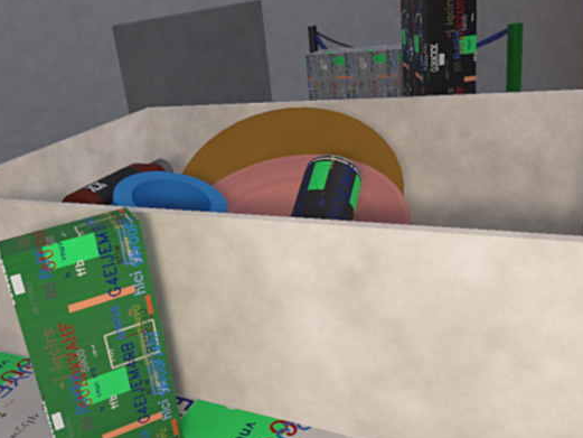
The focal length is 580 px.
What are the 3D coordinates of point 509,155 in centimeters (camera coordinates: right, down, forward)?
(25.0, -7.4, 70.8)

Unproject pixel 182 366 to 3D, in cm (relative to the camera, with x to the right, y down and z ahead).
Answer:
(-9.2, 12.5, 48.9)

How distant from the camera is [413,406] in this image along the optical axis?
1.344 ft

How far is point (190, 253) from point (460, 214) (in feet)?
1.410

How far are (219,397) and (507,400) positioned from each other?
221 mm

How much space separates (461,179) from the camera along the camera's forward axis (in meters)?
0.740

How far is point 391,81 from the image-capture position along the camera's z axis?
0.958m

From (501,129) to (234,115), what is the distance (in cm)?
34.8

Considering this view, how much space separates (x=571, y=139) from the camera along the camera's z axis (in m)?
0.677

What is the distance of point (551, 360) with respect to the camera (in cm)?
35.9

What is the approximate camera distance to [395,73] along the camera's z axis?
950 mm

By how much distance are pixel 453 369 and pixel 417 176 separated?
1.331ft

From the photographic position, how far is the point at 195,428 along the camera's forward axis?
462 millimetres

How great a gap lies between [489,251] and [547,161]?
398 mm

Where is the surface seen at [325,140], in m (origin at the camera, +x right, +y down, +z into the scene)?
(0.037, -0.089, 0.670)

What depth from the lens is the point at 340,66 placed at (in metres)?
0.993

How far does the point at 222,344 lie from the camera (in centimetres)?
46.0

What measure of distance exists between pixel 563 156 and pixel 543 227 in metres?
0.089
